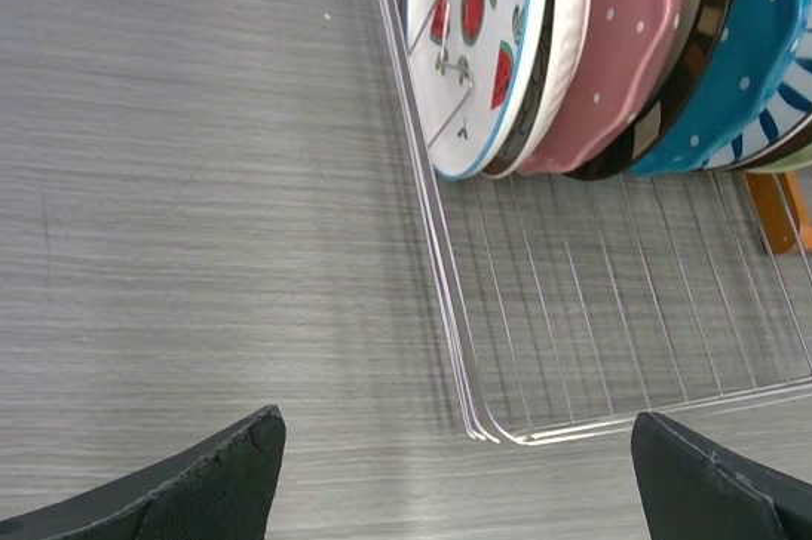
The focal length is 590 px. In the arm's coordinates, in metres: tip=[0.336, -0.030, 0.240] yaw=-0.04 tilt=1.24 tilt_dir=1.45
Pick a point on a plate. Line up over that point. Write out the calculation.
Plate: at (472, 40)
Going straight down, the gripper lands at: (380, 507)
Gap right in the picture ≈ 0.030 m
Gap up in the picture ≈ 0.262 m
Picture right, in the arm's axes = (cos(yaw), sin(yaw)) = (cos(-0.04), sin(-0.04)) = (0.999, -0.040)
Picture up, in the arm's axes = (-sin(yaw), cos(yaw)) = (0.040, 0.999)
Move = gap right · picture right + gap up · picture up = 0.030 · (0.999, -0.040) + 0.262 · (0.040, 0.999) = (0.040, 0.261) m
New position = tip + move = (0.336, -0.030) + (0.040, 0.261) = (0.376, 0.231) m
Length of the move = √(0.040² + 0.261²) = 0.264 m
Lined up to begin with (within 0.02 m)? 0.264 ≥ 0.02, so no
